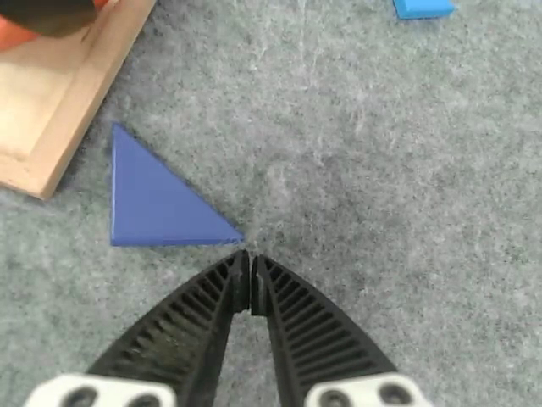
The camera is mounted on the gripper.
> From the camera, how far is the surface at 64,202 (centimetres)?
14.6
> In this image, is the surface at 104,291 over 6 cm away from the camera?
yep
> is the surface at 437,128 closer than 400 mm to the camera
yep
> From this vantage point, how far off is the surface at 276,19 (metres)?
0.194
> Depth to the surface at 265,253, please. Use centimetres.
16.3
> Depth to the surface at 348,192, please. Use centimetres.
18.2
